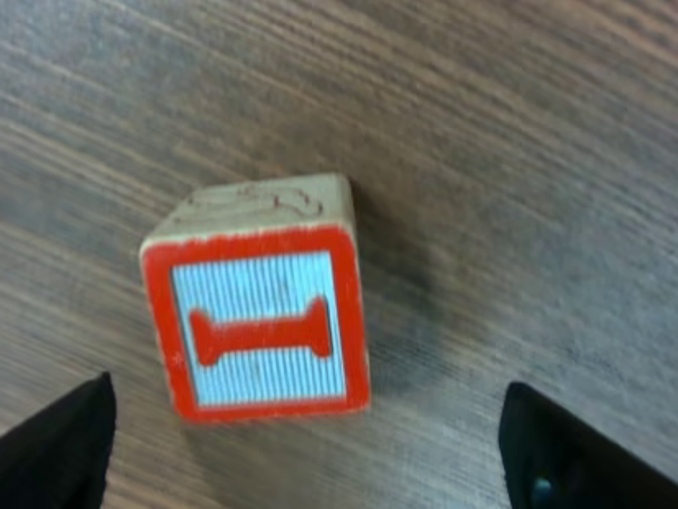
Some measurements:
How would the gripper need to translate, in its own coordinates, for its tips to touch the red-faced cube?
8 millimeters to the left / 36 millimeters up / 9 millimeters back.

